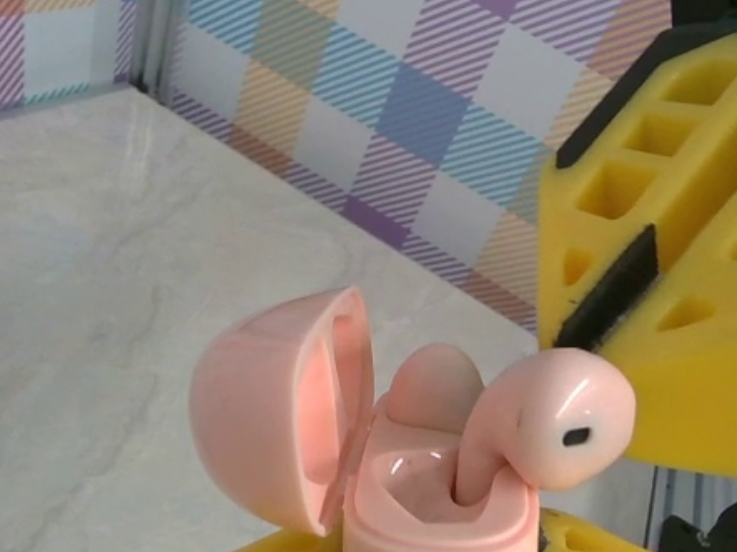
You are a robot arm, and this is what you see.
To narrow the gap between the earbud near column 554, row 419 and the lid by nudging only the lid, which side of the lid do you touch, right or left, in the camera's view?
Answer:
Left
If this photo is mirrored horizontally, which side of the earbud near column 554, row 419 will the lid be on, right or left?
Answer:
Right
